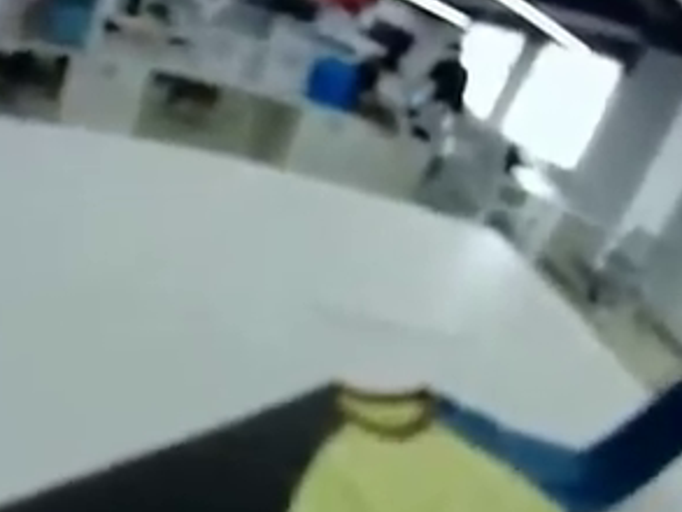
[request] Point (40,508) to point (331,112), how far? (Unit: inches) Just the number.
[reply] 93.7
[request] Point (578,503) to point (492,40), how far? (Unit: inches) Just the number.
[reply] 248.5
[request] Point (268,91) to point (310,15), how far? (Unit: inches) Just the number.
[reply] 143.1
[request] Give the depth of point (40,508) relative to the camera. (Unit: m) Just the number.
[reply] 0.267
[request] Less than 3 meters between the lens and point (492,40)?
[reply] No.
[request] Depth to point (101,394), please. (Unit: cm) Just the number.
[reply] 38.7
